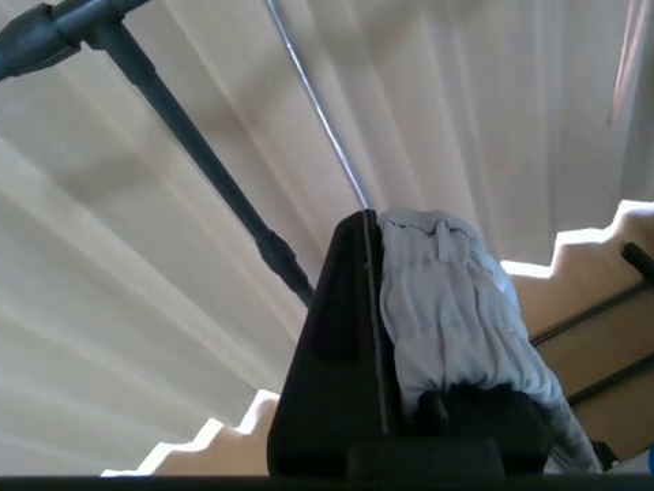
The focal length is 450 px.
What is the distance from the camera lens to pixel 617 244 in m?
1.158

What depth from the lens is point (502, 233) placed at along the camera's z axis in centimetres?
104.9

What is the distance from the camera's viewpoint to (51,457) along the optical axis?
45.66 inches

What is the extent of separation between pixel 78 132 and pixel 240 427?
3.084ft

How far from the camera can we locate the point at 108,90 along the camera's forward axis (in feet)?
1.903

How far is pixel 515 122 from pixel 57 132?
75.5 centimetres

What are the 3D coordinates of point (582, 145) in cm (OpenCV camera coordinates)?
(54.8, -21.5, 92.2)

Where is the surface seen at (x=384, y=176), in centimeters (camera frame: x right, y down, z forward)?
(10.9, -12.8, 82.5)

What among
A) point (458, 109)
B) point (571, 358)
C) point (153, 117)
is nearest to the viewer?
point (153, 117)

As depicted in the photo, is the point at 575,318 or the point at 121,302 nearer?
the point at 121,302

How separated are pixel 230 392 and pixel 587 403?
2.886ft

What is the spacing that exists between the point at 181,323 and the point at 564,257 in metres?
1.000

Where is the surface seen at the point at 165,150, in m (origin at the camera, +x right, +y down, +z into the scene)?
(-0.235, -0.139, 0.660)

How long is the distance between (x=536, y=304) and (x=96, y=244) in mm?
1035

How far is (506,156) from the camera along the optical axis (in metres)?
0.879

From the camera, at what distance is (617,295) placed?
42.62 inches

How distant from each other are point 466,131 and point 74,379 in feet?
3.159

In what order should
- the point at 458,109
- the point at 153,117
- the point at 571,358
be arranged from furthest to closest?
the point at 571,358 → the point at 458,109 → the point at 153,117

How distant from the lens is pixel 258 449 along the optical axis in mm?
1222

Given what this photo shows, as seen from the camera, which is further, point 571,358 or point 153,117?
point 571,358

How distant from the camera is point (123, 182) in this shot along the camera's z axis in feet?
2.236

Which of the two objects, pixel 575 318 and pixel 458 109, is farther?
pixel 575 318

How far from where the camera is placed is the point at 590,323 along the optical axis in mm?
1075
